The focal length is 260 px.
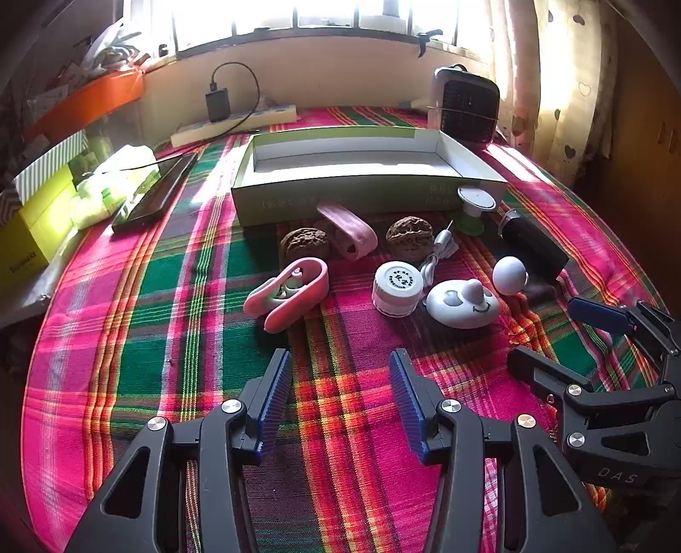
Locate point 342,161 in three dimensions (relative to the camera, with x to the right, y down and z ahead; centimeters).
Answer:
(0.3, -14.5, 27.3)

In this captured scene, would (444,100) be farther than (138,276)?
Yes

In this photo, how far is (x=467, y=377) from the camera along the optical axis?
0.392 feet

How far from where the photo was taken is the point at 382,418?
10.8 cm

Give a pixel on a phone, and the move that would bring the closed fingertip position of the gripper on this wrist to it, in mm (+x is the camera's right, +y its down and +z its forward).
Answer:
(158, 194), offset (-216, -148, 111)

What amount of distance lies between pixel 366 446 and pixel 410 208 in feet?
0.591

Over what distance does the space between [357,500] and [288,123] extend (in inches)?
20.71

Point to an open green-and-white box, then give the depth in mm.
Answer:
(366, 187), 186 mm

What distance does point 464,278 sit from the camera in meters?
0.164

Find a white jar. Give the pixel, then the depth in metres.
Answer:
[398,287], 0.134 metres

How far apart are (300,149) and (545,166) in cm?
93.3

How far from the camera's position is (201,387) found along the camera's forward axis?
116mm

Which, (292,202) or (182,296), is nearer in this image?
(182,296)

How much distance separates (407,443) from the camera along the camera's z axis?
0.328ft

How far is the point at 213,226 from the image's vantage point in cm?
20.0

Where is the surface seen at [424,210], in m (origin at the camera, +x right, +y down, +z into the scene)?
(0.072, -0.068, 0.212)

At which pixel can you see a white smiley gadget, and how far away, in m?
(464, 304), 0.125 m

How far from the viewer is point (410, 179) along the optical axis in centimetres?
18.6

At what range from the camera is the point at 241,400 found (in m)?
0.080

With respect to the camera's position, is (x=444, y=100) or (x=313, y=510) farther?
(x=444, y=100)

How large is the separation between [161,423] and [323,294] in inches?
3.95
